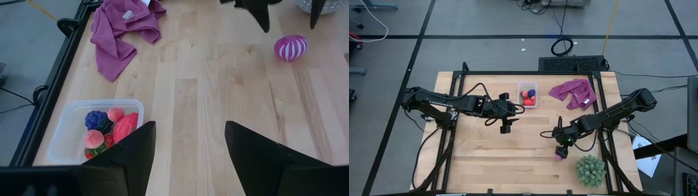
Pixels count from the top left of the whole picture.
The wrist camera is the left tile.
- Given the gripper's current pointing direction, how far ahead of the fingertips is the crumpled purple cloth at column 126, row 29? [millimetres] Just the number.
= 410
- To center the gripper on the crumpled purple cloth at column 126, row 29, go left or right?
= left
